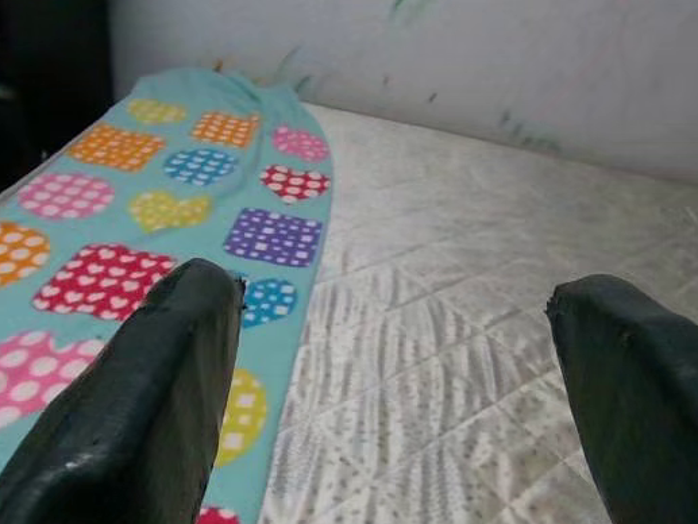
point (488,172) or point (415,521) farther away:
point (488,172)
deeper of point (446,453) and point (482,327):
point (482,327)
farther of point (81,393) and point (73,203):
point (73,203)
